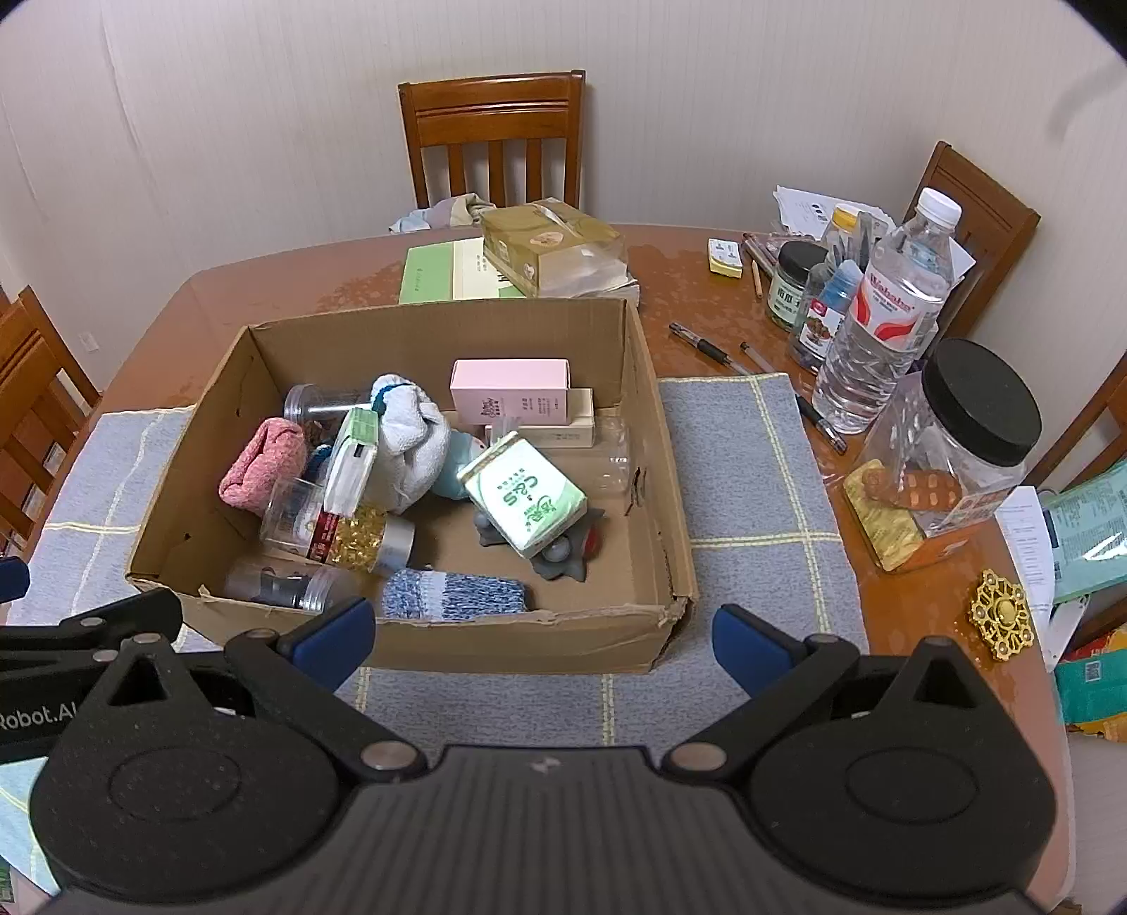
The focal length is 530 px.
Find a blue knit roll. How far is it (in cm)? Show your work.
Pixel: (458, 599)
Endpoints: (382, 594), (527, 601)
Size in the image = √((527 − 382)² + (601 − 594)²) = 145 px
Actual size ≈ 8.4 cm
Depth = focal length × actual size / size in the image = 530 × 8.4 / 145 = 30.7 cm
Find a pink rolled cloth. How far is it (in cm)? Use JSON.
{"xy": [261, 469], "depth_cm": 29.3}
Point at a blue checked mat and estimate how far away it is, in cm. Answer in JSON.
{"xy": [747, 493], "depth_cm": 36.4}
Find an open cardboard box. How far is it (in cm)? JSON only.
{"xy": [494, 645], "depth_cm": 22.2}
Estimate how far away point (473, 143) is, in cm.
95.3
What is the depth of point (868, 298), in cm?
31.3
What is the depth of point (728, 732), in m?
0.061
